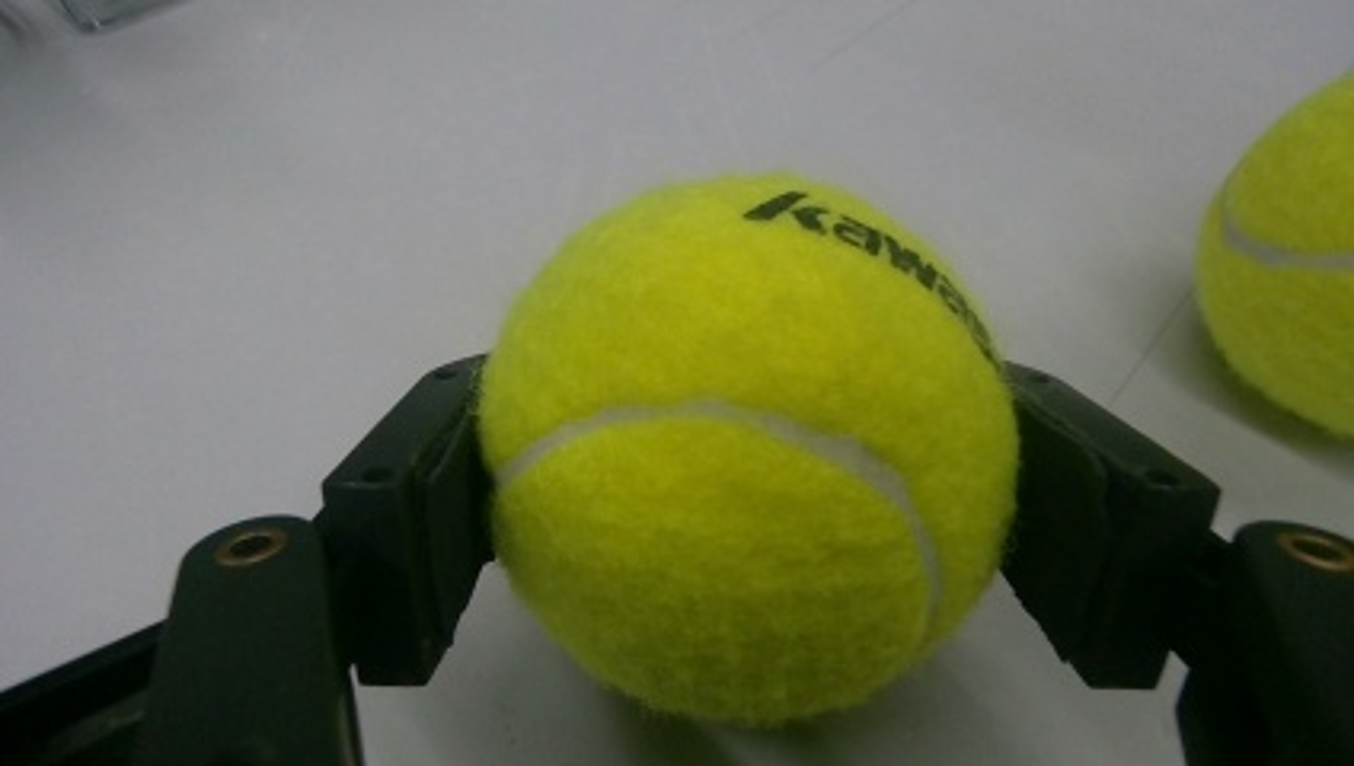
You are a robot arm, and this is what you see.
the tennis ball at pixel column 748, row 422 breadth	5 centimetres
